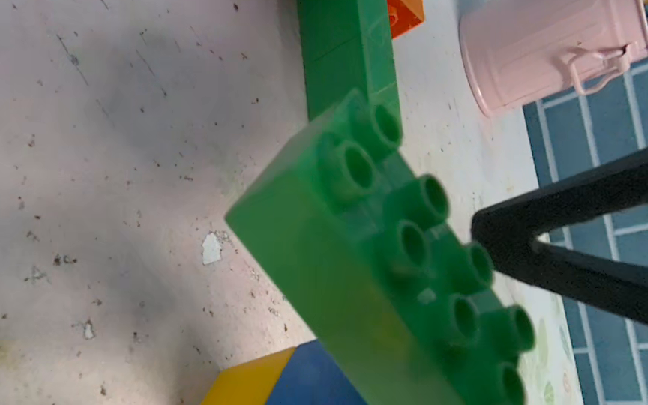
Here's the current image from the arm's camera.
Which is more close to camera, pixel (227, 55) or pixel (10, 283)? pixel (10, 283)
Is pixel (461, 80) nearer the camera than pixel (93, 306) is? (yes/no) no
I want to know how far pixel (160, 47) is from pixel (227, 55). (Unit: cm) Number only. 3.8
Estimate the distance between the camera and pixel (160, 47). (Unit: cm) Number only. 18.6
Can you tell how far pixel (216, 151) is from the camera? (Unit: cm) Number only. 19.8
